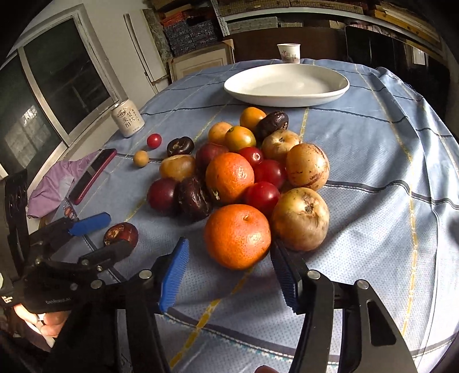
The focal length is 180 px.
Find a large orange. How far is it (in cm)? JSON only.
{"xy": [237, 235], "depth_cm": 10.6}
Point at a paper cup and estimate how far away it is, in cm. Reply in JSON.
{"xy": [289, 53], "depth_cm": 37.9}
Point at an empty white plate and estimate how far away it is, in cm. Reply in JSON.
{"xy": [287, 85], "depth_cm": 31.6}
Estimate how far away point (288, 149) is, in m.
0.17
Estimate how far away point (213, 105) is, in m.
0.34
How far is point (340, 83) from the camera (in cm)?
25.2
